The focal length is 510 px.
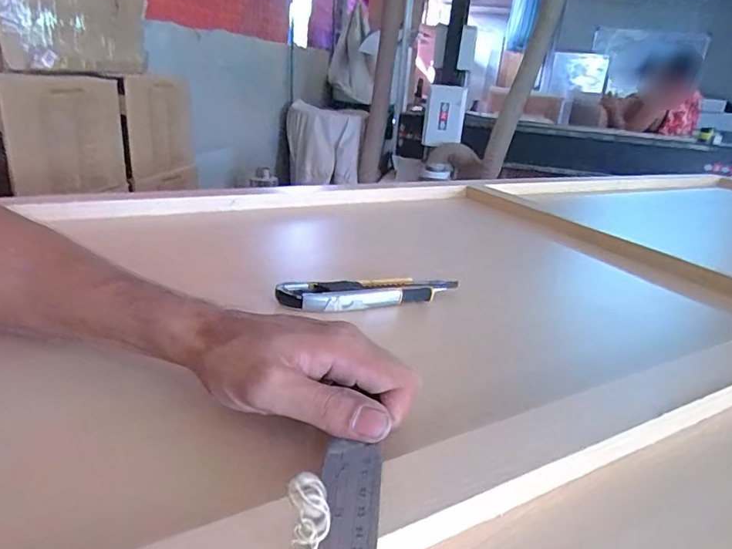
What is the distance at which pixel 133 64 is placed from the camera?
1418mm

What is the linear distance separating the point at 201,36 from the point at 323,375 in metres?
2.05

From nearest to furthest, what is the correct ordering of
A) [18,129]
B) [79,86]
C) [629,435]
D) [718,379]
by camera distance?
[629,435] < [718,379] < [18,129] < [79,86]

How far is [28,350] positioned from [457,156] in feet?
8.90

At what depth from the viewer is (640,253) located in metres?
0.60

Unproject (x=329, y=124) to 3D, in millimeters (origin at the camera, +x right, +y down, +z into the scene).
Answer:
(-195, -801, 2781)

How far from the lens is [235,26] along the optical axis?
240.2cm

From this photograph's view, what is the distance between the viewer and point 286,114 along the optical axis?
9.177ft

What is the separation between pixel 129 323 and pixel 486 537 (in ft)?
0.73

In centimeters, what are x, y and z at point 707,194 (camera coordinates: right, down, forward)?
(72.9, -16.9, 110.3)

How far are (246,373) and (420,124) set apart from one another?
269.0 centimetres

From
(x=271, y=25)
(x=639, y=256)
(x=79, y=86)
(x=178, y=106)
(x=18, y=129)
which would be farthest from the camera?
(x=271, y=25)

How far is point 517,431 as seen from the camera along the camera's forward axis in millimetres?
274

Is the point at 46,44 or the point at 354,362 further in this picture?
the point at 46,44

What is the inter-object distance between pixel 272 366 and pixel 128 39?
1.42 m

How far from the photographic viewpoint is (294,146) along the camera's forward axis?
2841 mm

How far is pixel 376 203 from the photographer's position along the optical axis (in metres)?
0.80

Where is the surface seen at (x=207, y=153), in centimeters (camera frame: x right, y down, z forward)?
(-69.3, -52.7, 225.8)

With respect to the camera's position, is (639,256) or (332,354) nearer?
(332,354)

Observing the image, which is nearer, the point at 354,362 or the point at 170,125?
the point at 354,362

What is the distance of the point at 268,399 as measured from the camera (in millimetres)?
244

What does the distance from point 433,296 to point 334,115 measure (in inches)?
99.72

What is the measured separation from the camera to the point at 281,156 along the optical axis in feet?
9.36
